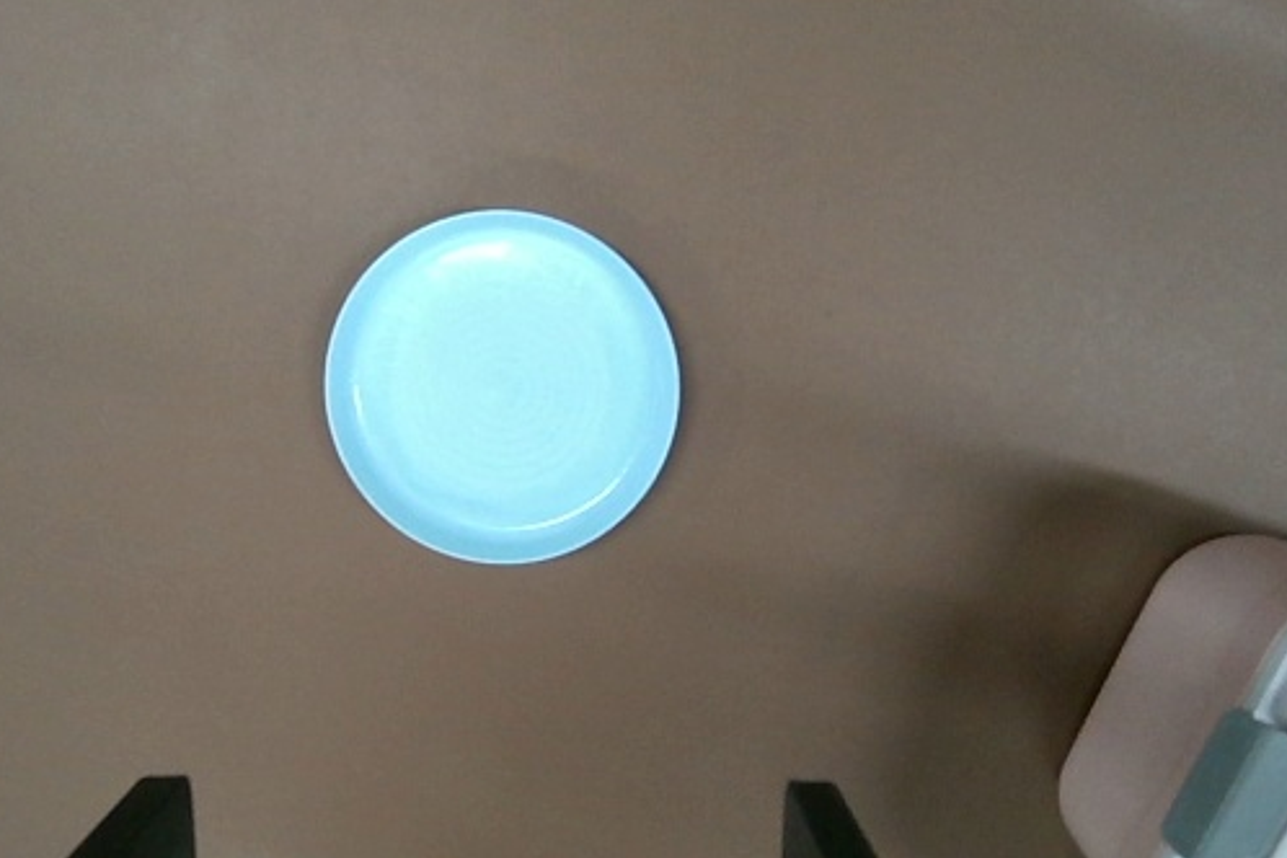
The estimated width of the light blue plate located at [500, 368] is 0.18 m.
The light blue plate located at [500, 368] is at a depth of 0.53 m.
